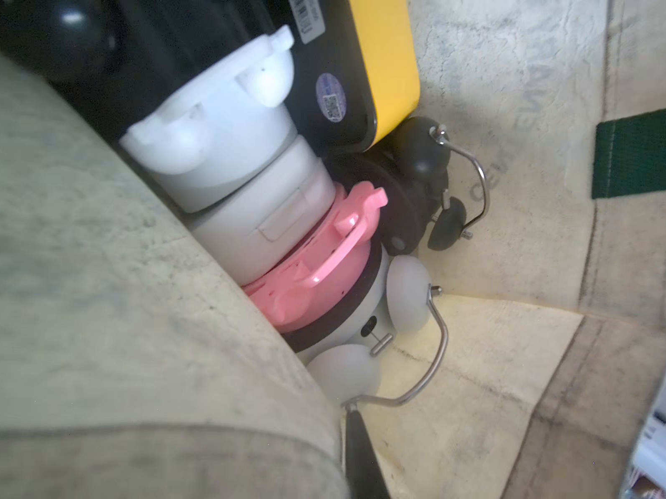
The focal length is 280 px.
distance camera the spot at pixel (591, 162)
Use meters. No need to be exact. 0.15 meters
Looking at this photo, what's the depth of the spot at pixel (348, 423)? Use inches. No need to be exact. 3 inches
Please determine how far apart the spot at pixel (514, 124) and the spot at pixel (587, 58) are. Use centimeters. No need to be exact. 4 centimeters
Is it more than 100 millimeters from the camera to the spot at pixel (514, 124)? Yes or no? yes
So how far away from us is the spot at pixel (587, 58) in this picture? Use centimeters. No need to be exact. 14 centimeters
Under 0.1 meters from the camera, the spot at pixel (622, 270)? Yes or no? no
